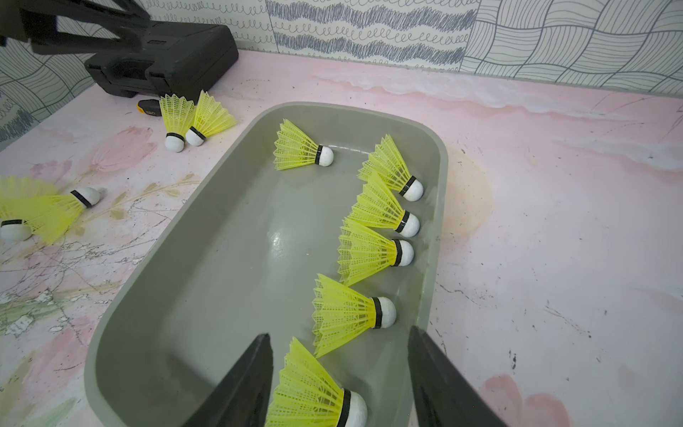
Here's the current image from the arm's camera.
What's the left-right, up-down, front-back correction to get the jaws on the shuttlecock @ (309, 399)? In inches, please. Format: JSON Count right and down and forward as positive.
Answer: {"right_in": -1, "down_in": 4, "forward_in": 1}
